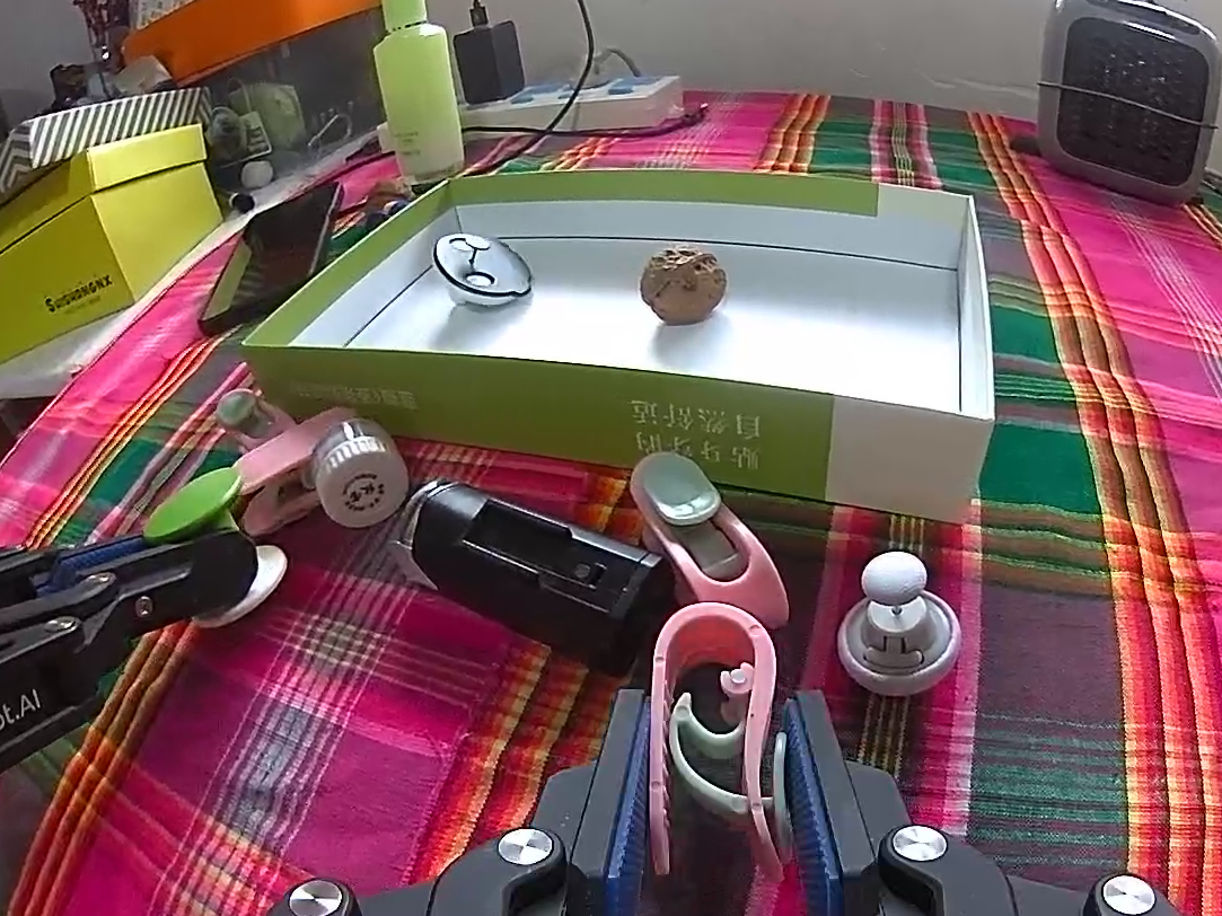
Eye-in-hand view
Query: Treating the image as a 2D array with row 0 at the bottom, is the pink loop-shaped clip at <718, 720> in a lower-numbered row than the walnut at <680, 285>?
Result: yes
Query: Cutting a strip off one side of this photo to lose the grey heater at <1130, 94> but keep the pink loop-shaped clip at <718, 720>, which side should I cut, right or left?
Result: right
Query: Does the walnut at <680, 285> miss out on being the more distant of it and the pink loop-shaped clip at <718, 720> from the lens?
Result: no
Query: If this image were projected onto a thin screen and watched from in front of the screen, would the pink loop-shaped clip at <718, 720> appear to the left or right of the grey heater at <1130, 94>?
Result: left
